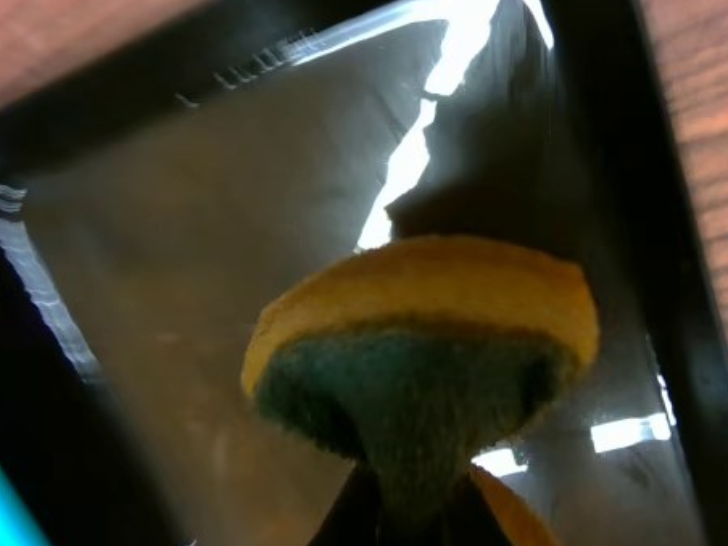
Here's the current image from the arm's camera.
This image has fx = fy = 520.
Operator: I need to know which of the narrow black tray at x=157, y=263 and the spot at pixel x=569, y=218 is farther from the camera. Answer in JSON.
Robot: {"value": "narrow black tray at x=157, y=263"}
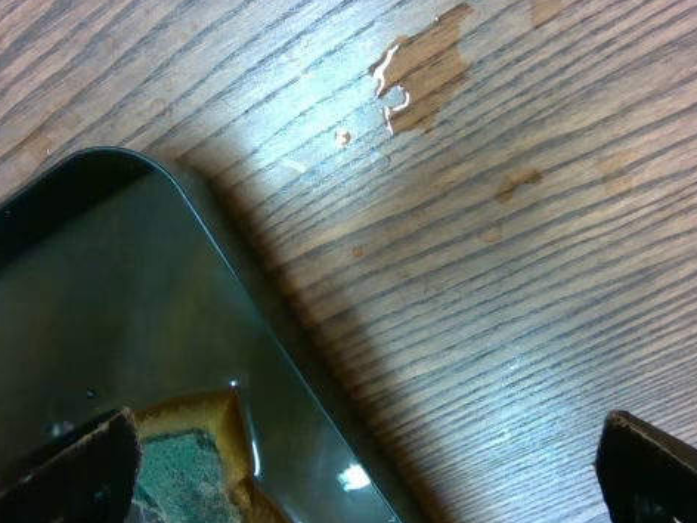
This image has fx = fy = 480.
Operator: I need to know which of the spot at pixel x=527, y=145 and the black tray at x=46, y=277 is farther from the camera. Answer in JSON.
Robot: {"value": "black tray at x=46, y=277"}
